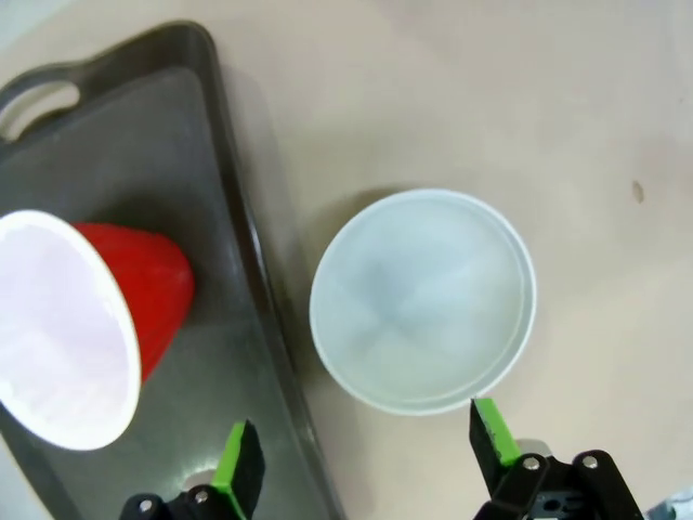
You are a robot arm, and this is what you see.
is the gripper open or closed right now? it's open, with its two green-tipped fingers spread well apart.
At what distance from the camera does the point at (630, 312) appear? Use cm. ~26.2 centimeters.
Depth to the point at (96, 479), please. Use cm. ~24.1 centimeters.
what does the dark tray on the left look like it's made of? it looks like it's made of dark metal.
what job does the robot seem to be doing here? it seems to be moving bowls or cups on or off the tray, though it's hard to say which.
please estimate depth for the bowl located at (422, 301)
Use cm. ~23.5 centimeters.
